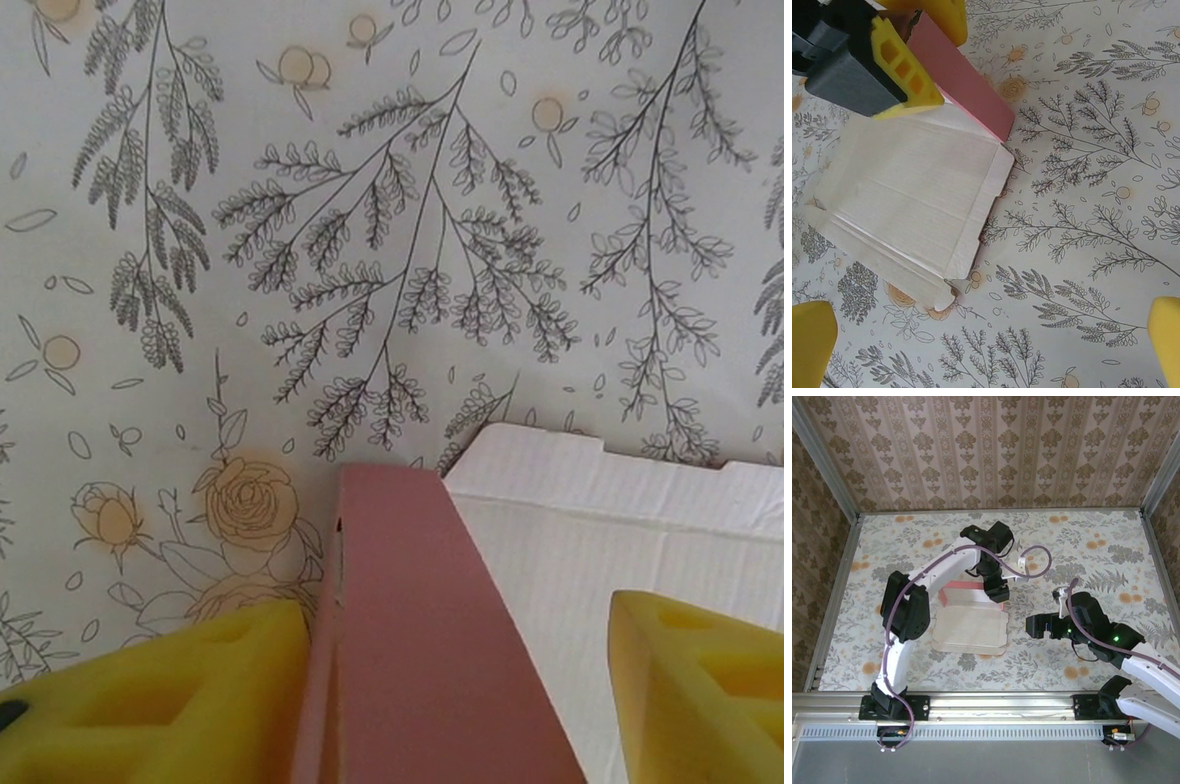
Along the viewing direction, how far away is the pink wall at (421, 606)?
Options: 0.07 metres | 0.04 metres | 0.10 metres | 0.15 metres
0.10 metres
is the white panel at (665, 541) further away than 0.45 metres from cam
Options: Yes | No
No
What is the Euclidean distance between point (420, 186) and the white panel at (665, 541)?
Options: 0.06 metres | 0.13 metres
0.13 metres
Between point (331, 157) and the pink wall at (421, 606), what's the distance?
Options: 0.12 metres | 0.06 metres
0.12 metres
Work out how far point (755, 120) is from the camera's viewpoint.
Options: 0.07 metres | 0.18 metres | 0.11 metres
0.18 metres
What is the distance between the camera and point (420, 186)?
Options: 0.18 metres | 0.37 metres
0.18 metres
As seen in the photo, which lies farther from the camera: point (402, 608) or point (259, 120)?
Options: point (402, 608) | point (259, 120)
point (259, 120)
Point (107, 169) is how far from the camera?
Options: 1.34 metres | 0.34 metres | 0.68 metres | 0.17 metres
0.17 metres
